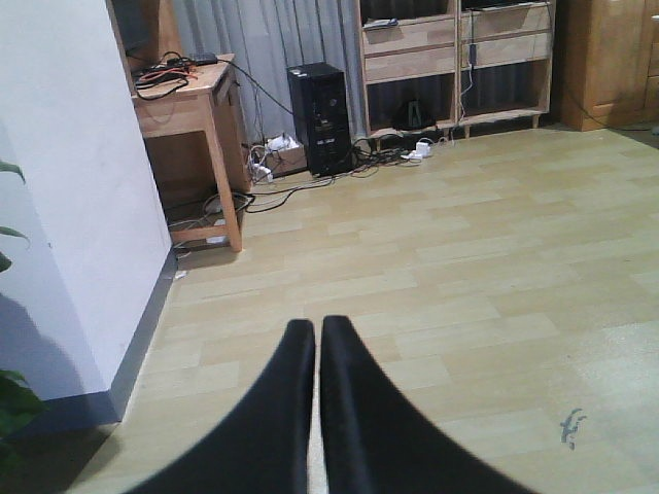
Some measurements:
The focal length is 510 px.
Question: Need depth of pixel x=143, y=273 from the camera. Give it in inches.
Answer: 69.8

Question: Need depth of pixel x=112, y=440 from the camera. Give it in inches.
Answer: 53.5

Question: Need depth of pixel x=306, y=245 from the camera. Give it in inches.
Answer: 88.3

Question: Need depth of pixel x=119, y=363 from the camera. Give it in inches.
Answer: 57.8

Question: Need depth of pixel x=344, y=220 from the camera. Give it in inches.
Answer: 95.9

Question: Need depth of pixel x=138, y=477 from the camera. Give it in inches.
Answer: 48.9

